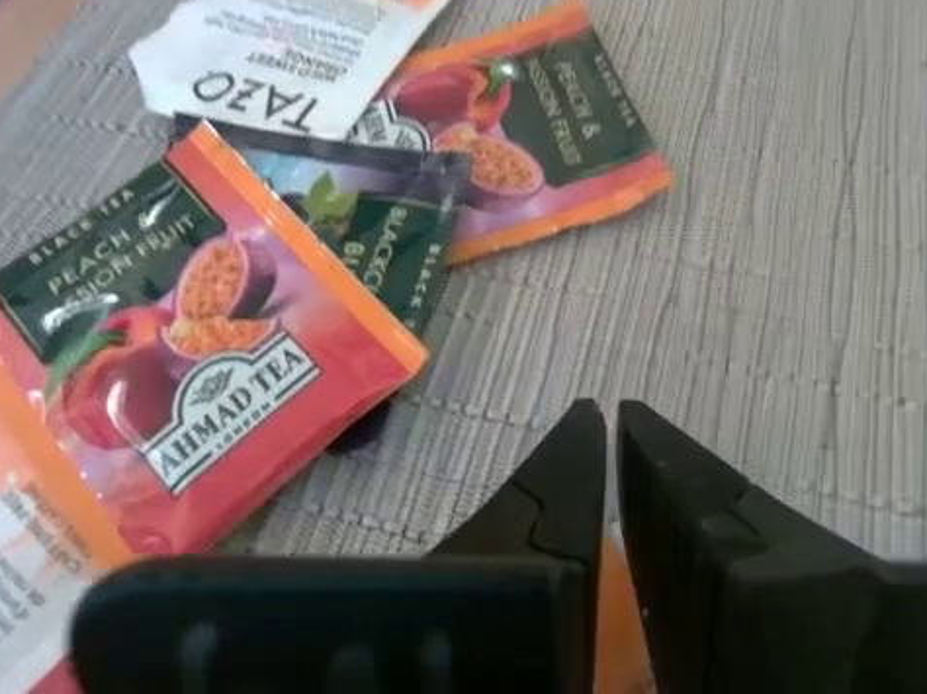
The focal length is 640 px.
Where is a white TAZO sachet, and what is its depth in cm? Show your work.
Location: (268, 59)
Opposite edges: (133, 64), (396, 64)
Span in pixels = 396 - 133 = 263 px
Actual span ~ 6.7 cm
Depth = focal length * actual span / span in pixels = 640 * 6.7 / 263 = 16.3 cm
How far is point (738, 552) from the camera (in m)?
0.062
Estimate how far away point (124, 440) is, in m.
0.110
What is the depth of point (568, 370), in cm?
12.1
